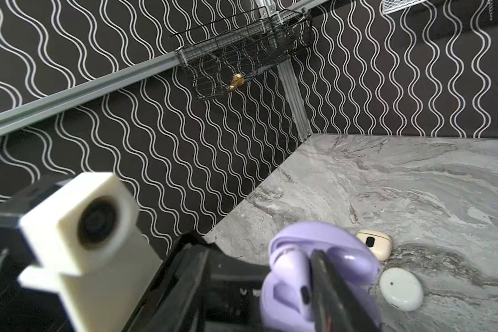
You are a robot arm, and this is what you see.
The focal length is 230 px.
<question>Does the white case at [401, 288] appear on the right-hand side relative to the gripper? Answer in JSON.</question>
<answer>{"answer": true}</answer>
